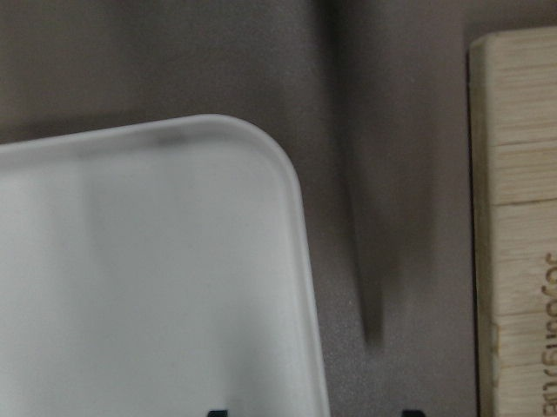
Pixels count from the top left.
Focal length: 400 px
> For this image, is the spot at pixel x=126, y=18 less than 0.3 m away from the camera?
yes
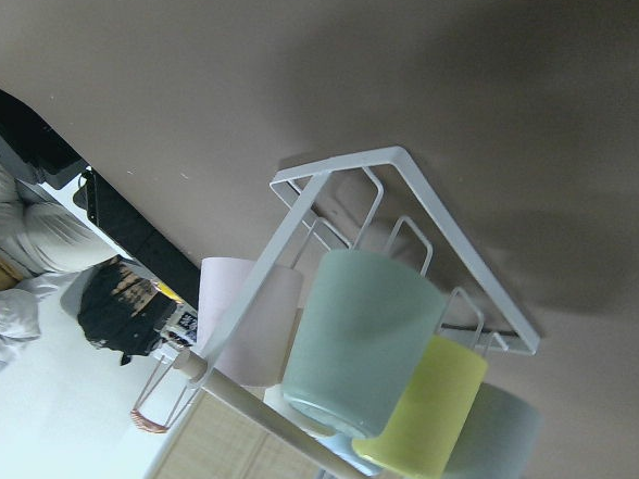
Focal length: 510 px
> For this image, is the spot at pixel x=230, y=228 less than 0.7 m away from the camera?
yes
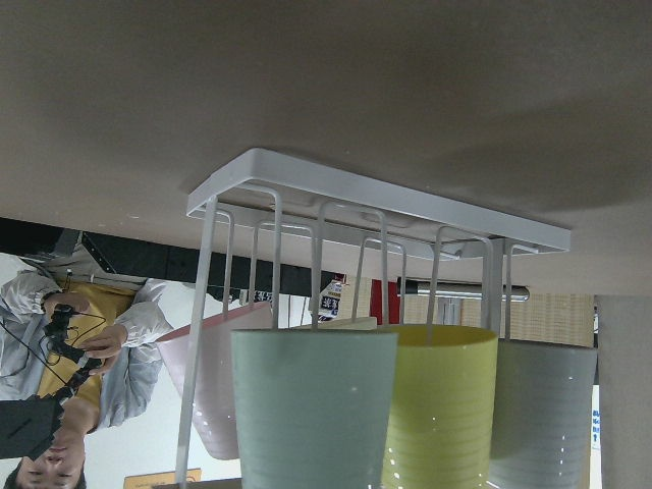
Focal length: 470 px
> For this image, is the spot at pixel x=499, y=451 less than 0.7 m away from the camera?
yes
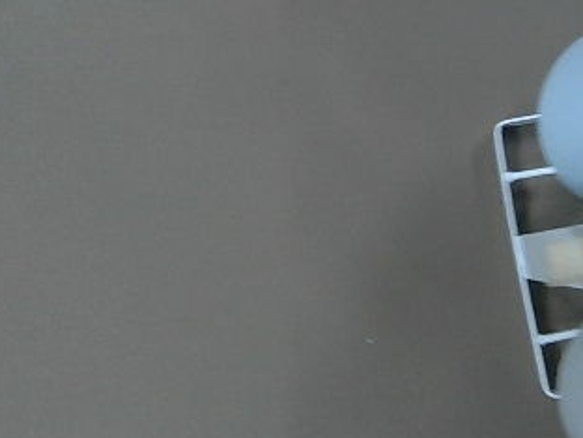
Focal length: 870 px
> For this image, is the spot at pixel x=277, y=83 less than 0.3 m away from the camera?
no
